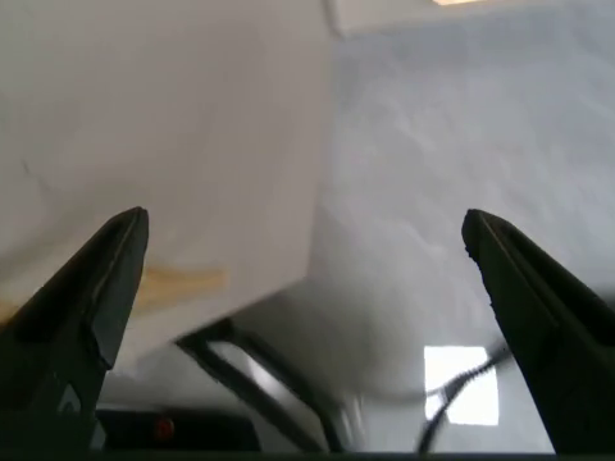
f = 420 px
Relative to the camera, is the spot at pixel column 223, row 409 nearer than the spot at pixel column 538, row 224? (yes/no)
Yes
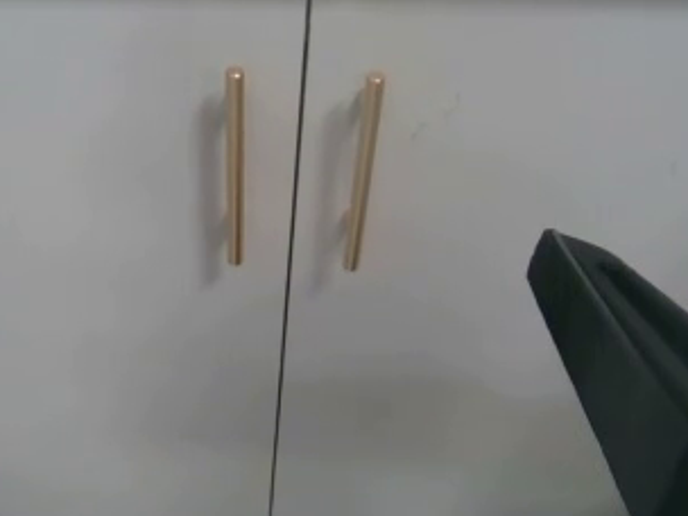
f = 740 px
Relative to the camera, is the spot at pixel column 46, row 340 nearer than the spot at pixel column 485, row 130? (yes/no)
No
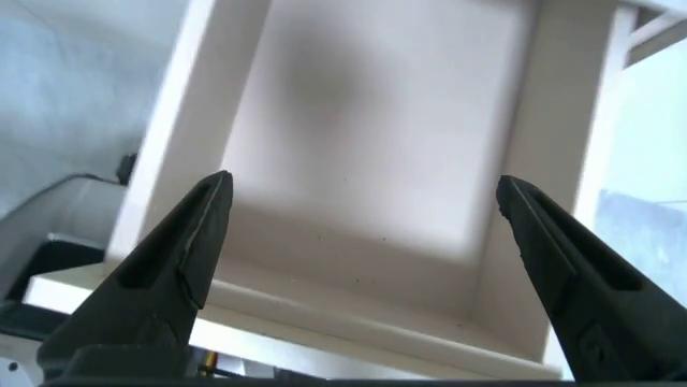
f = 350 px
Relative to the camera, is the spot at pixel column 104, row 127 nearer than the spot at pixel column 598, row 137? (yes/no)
No
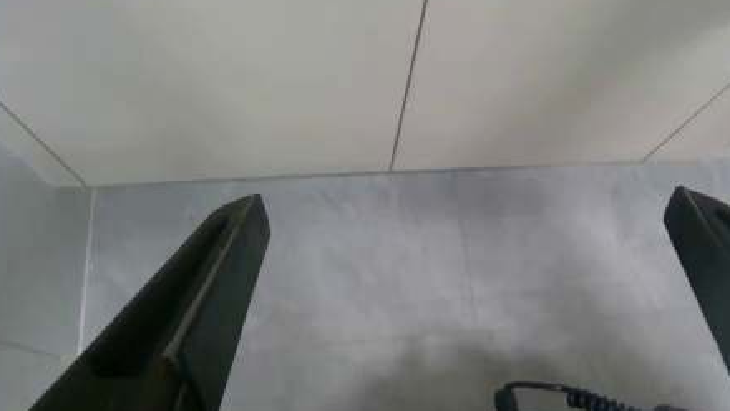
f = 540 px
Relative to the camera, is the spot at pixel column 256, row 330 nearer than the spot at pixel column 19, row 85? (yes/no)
No
